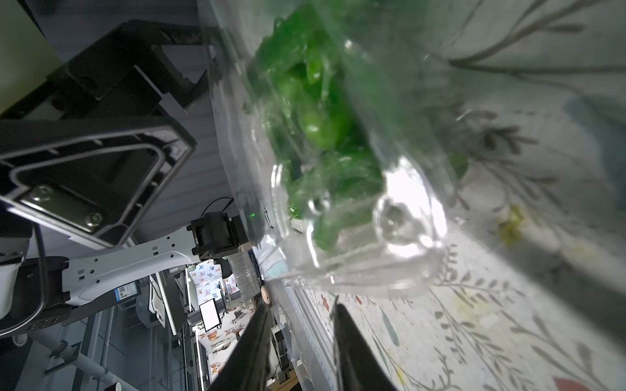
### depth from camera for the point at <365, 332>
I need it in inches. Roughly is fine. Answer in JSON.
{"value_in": 8}

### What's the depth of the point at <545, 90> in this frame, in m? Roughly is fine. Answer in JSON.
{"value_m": 0.06}

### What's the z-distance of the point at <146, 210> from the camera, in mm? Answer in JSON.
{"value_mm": 113}

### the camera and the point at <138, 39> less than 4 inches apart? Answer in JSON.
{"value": false}

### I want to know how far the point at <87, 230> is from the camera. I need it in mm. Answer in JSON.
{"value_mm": 105}

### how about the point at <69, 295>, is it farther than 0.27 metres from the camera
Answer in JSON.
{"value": true}

